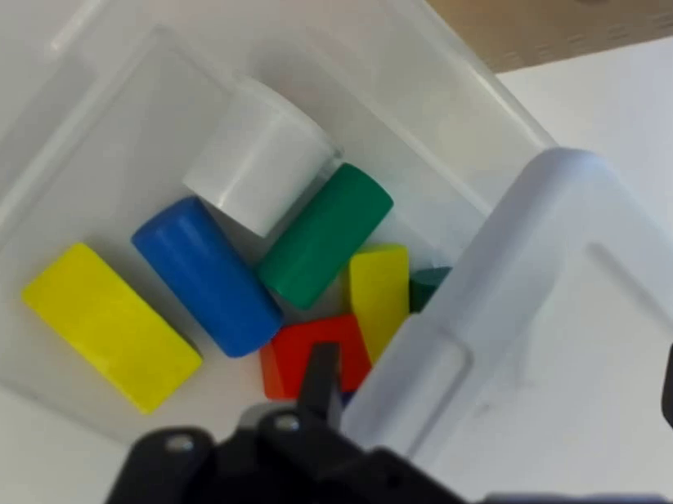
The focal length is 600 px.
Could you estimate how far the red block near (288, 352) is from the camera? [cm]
Roughly 24.5 centimeters.
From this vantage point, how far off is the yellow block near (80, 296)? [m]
Roughly 0.221 meters.
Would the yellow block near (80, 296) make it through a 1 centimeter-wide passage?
No.
